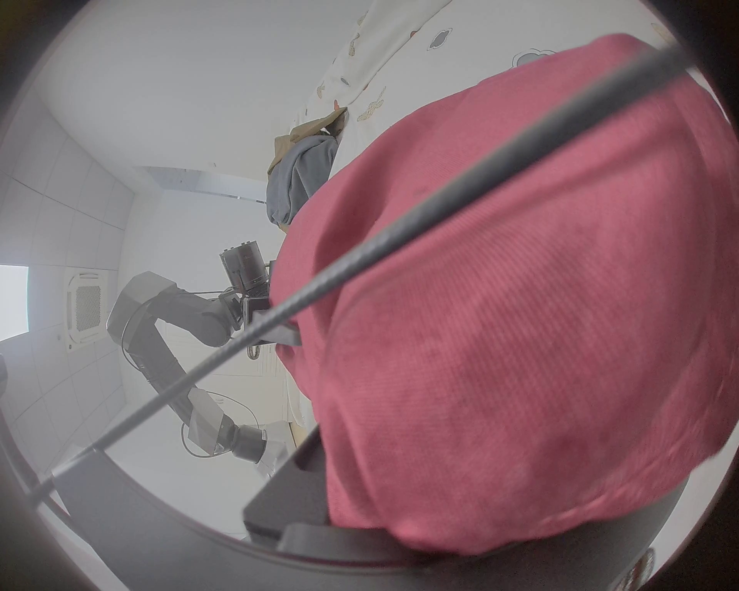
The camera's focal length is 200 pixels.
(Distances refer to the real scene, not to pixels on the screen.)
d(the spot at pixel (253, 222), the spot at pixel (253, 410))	2.80 metres
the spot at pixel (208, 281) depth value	2.19 metres
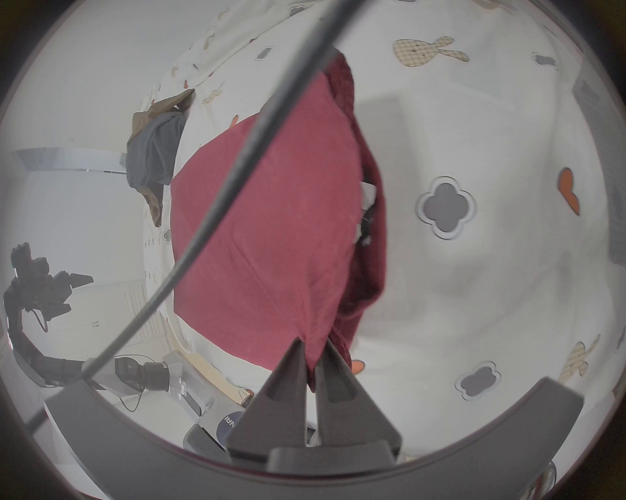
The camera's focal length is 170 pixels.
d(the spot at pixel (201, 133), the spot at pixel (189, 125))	0.13 metres
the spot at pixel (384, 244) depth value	0.13 metres
